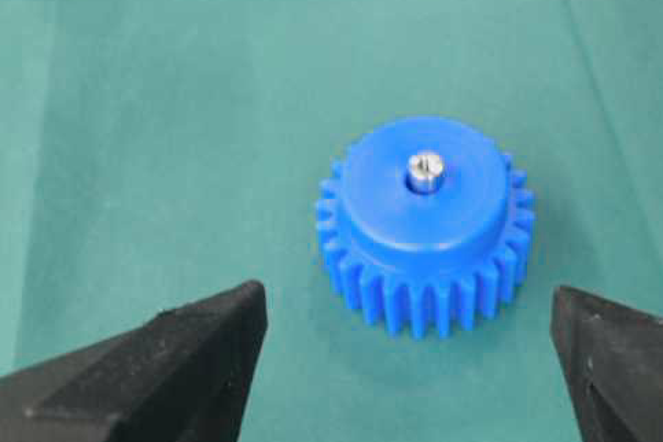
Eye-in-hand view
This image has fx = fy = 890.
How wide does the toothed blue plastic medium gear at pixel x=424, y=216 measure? About 8 cm.
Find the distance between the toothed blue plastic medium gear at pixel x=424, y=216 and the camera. About 30 cm.
